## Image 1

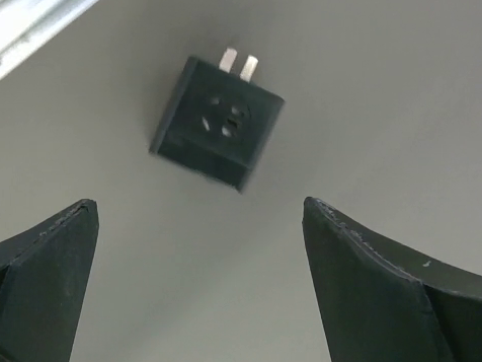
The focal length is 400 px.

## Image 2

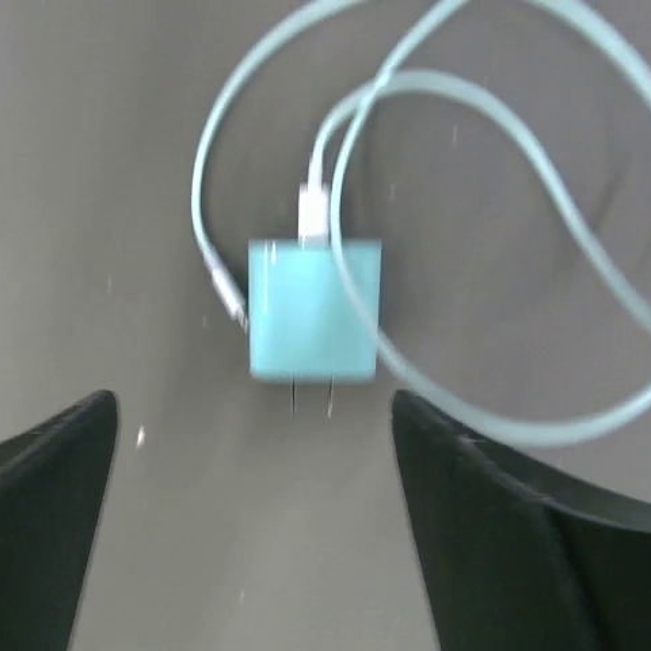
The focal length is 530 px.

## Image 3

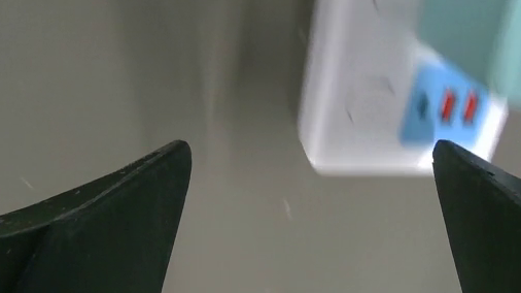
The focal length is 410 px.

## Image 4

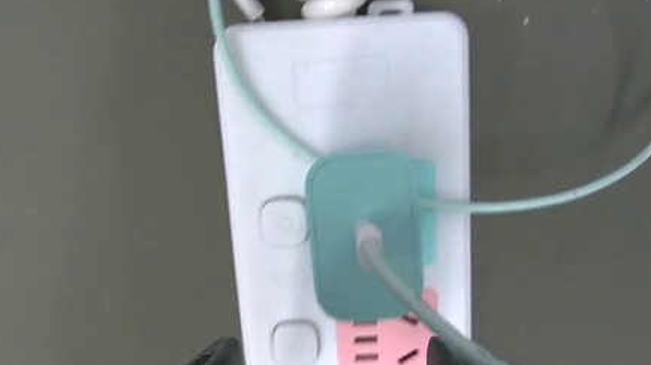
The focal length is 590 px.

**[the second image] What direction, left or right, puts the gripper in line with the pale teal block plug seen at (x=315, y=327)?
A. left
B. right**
B

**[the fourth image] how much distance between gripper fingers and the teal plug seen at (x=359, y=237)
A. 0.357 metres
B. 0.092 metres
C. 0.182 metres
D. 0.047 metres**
D

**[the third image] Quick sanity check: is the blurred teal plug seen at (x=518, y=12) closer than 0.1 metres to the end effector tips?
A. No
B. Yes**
B

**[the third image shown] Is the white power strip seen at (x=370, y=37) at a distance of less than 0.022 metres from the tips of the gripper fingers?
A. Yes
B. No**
B

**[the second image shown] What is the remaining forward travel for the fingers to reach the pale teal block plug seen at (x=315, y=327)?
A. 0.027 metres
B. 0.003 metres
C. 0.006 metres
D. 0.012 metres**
A

